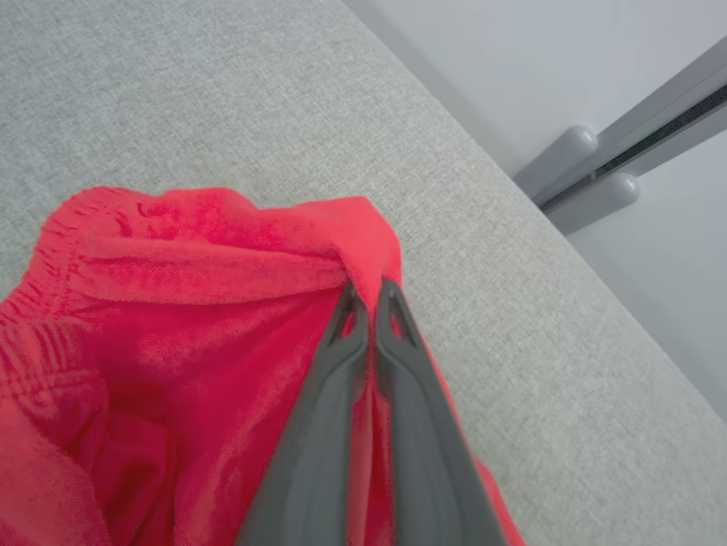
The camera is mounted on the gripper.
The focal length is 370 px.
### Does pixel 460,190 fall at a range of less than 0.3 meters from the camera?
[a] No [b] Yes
[b]

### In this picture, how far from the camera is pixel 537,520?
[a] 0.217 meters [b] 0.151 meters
[b]

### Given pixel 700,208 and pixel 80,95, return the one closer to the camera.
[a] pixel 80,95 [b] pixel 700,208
[a]

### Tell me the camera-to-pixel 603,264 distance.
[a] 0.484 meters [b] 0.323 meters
[a]

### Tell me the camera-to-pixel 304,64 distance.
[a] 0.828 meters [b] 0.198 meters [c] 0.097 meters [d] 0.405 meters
[b]

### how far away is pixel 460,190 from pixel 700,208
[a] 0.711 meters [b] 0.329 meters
[b]

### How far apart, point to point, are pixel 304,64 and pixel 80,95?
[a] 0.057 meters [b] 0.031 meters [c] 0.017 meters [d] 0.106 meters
[d]

